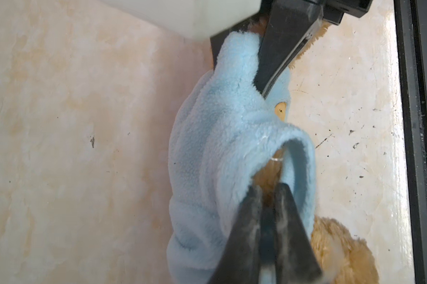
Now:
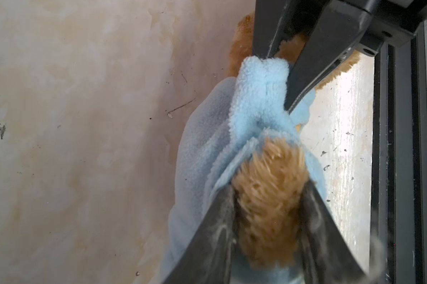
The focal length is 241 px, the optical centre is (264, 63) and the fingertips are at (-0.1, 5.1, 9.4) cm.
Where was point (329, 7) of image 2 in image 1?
[278, 3]
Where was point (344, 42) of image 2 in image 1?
[298, 33]
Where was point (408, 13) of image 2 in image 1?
out of view
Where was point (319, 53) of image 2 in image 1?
[276, 48]
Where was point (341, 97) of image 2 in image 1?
[364, 75]
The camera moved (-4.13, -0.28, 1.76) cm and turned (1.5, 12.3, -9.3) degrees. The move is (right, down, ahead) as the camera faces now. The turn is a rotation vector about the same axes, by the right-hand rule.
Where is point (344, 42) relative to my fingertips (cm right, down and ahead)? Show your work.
Match in image 1: (298, 33)
Lens distortion: small
Corrected for the turn = (298, 33) rotated by (-1.5, -12.3, 9.3) degrees = (250, 41)
Disparity in x = 250 - 344 = -94 px
Pixels from centre = 250 - 264 = -14 px
Depth = (focal length · move right - pixels from centre · move ahead) / disparity = (241 · (-4.13) - (-14) · 1.76) / (-94) = (-995.33 - (-24.64)) / (-94) = -970.69 / (-94) = 10.3 cm
Right of the camera = (x - centre x) · depth / focal length = (344 - 264) · 10.3 / 241 = 3.4 cm
Down from the camera = (y - centre y) · depth / focal length = (42 - 63) · 10.3 / 241 = -0.9 cm
From the fingertips = (right, down, depth) - fingertips = (3.4, -0.9, 10.3) - (-0.1, 5.1, 9.4) = (3.5, -6.0, 0.9) cm
Between the fingers? no
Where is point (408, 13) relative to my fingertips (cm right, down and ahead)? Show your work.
Match in image 1: out of view, so can't triangulate
Estimated depth ≈ 12.3 cm
Right of the camera ≈ 7.3 cm
Down from the camera ≈ -2.4 cm
From the fingertips = (right, down, depth) - fingertips = (7.3, -2.4, 12.3) - (-0.1, 5.1, 9.4) = (7.4, -7.5, 2.9) cm
Between the fingers? no
